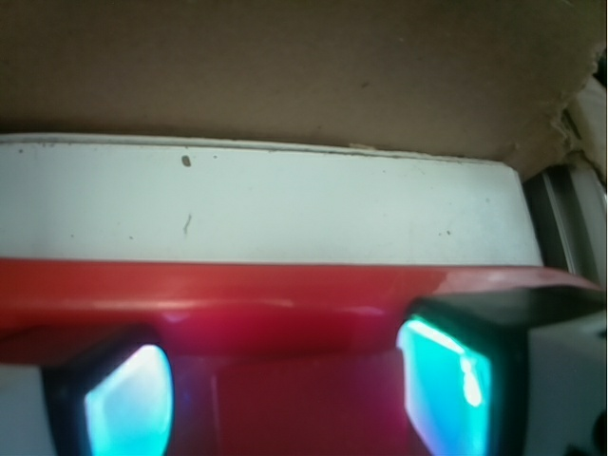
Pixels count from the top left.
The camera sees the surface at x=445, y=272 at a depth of 2.5 in.
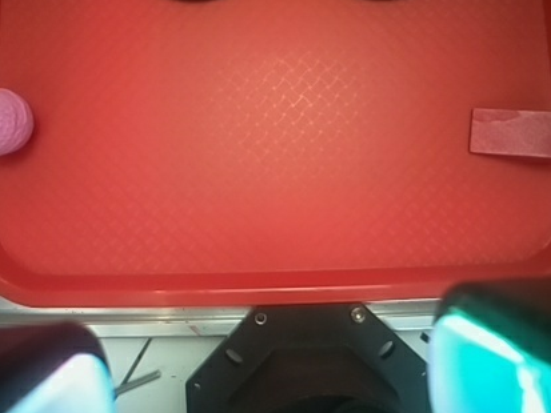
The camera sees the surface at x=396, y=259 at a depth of 11.4 in.
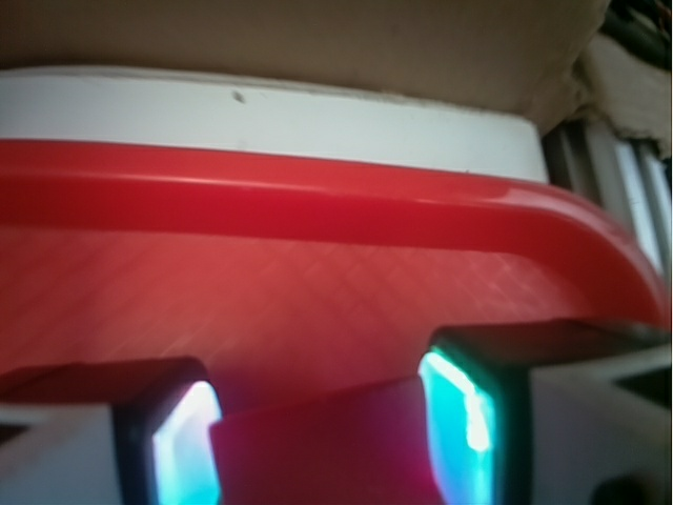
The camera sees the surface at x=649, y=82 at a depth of 5.1 in.
